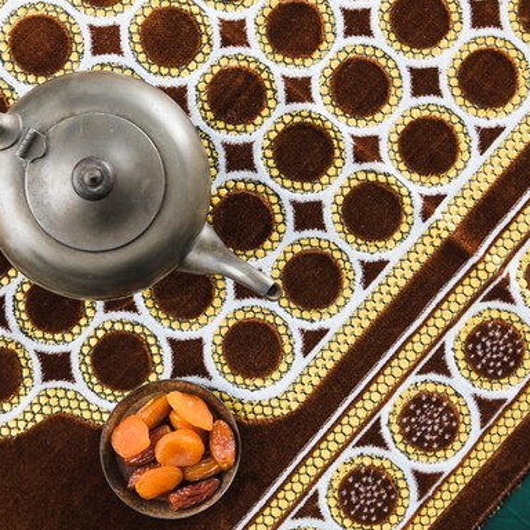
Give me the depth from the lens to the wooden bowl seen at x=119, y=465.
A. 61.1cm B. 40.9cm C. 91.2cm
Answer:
C
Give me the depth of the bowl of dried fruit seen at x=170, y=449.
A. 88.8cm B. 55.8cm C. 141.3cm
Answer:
A
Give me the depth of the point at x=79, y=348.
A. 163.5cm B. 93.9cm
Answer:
B
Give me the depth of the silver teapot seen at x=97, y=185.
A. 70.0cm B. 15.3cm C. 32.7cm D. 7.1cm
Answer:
A
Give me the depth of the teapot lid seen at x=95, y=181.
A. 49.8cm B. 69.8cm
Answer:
B
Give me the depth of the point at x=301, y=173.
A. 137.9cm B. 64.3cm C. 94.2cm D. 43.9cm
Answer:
C
